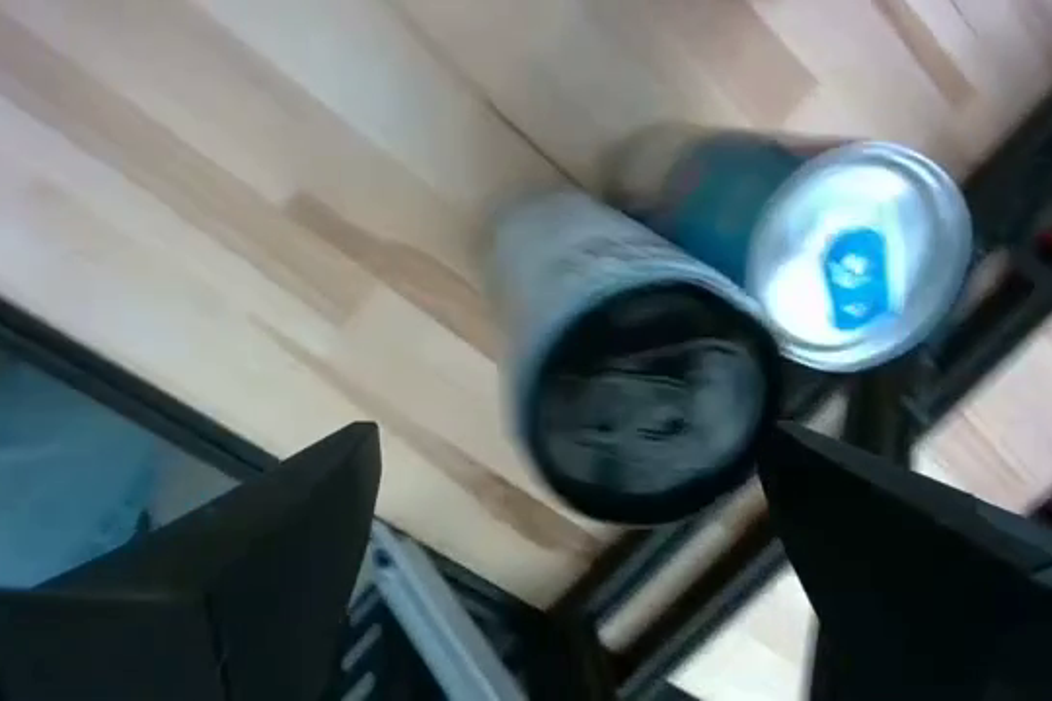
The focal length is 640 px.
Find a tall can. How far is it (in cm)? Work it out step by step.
Location: (638, 367)
Edges: (505, 373), (769, 331)
Span in pixels = sqrt((769 - 505)^2 + (373 - 331)^2) = 267 px
True span: about 5.2 cm
Distance from the camera = focal length * true span / span in pixels = 640 * 5.2 / 267 = 12.5 cm
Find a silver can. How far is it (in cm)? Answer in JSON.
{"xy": [864, 232], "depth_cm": 14.1}
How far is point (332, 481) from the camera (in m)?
0.084
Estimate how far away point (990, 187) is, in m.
0.269
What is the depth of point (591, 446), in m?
0.128
